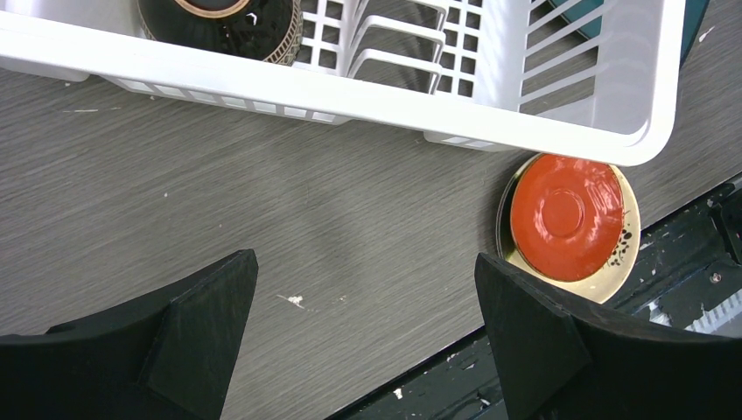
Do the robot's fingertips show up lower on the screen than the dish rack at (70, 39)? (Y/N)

Y

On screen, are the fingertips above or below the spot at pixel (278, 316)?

above

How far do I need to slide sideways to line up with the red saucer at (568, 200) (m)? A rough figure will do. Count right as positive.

0.18

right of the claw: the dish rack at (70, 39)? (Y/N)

N

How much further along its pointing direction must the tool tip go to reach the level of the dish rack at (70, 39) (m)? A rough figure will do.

0.06

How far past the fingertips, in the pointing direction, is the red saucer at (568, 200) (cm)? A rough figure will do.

14

